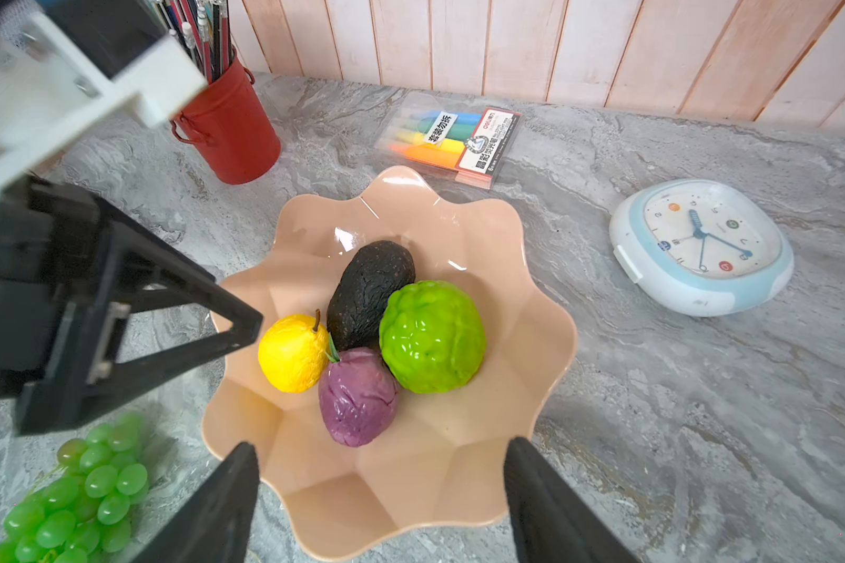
Q: Which direction should the white clock be nudged, left or right, to bring it sideways toward the bumpy lime-green ball @ (430, 324) in the picture?
A: left
Q: Hooking the white clock and towing it rightward across the picture would take it which way, toward the centre or away from the centre?
A: away from the centre
Q: If each object's y is its pixel distance from the top edge of the image, which is nearer zero, the small purple ball @ (357, 388) or the dark avocado?
A: the dark avocado
